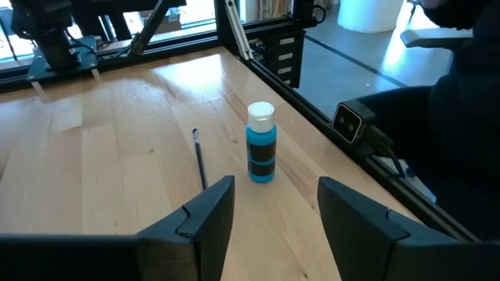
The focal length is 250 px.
Q: open gripper how much for the blue paint bottle?
A: 1.7 cm
B: 3.1 cm
A: B
Q: Jaw opening for the white cap?
A: 4.7 cm
B: 1.3 cm
C: 2.5 cm
D: 8.7 cm
A: C
